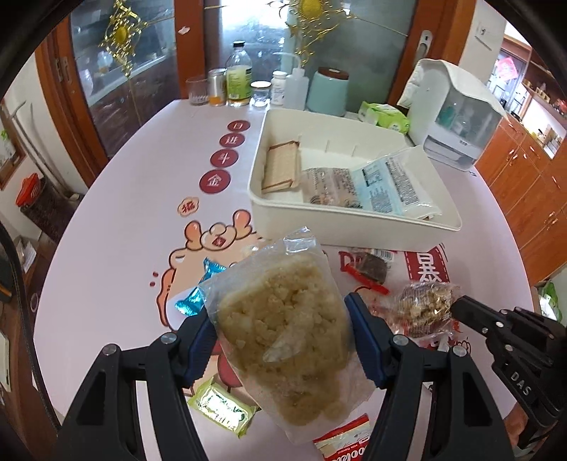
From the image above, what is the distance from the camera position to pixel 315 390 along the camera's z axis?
3.33 inches

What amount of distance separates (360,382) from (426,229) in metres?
0.244

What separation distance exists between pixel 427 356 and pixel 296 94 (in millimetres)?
620

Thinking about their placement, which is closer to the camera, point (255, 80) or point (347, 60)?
point (347, 60)

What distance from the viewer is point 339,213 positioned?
23.7 centimetres

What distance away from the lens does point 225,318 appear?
88mm

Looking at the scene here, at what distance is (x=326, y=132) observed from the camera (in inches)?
15.36

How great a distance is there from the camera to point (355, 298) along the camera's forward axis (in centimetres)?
10.1

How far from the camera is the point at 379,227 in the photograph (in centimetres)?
25.7

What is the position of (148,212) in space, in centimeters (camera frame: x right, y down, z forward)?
(-22.3, -4.5, 31.3)

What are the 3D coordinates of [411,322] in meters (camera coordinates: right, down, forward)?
(0.109, 0.069, 0.151)

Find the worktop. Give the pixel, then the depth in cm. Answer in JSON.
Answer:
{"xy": [117, 220], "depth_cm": 29.9}

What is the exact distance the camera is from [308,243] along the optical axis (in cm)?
10.9

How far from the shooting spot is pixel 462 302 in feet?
0.424

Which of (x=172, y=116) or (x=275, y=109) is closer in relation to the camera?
(x=275, y=109)

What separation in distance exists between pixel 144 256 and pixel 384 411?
0.326m

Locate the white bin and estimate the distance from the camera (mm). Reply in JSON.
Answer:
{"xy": [354, 220], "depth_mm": 248}

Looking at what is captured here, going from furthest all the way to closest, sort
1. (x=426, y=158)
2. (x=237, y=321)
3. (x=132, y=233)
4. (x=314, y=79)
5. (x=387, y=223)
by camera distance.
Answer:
1. (x=314, y=79)
2. (x=426, y=158)
3. (x=132, y=233)
4. (x=387, y=223)
5. (x=237, y=321)

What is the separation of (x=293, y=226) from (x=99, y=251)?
12.46 inches
